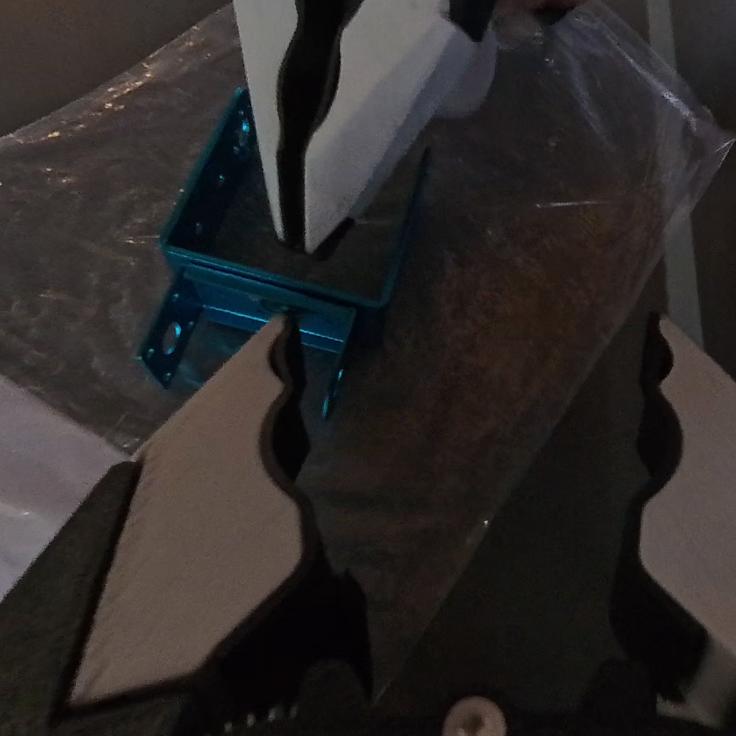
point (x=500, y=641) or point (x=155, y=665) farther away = point (x=500, y=641)
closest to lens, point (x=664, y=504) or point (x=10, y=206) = point (x=664, y=504)
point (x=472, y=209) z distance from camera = 189 millimetres
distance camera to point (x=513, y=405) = 163 millimetres
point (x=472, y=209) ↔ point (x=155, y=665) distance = 160 millimetres
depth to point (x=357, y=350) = 167 millimetres
